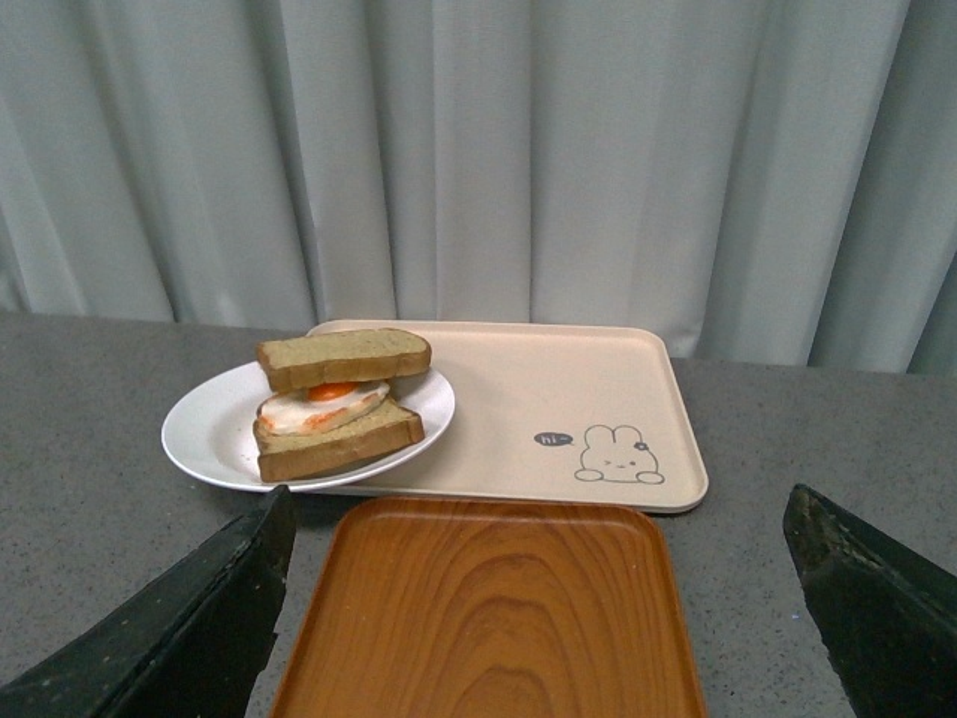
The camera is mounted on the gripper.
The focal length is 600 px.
pre-approach TCP alignment for the orange wooden tray seen at 456,606 = 23 mm left, 241 mm down
forward gap from the fingertips along the tool axis to the orange wooden tray seen at 456,606 = 165 mm
the beige rabbit-print tray seen at 570,412 distance along gripper axis = 367 mm
sideways offset of the plate seen at 207,430 from fingertips = 230 mm left
hand lateral shift for the beige rabbit-print tray seen at 570,412 = 72 mm right
end effector lateral offset to the line-drawn rabbit = 102 mm right
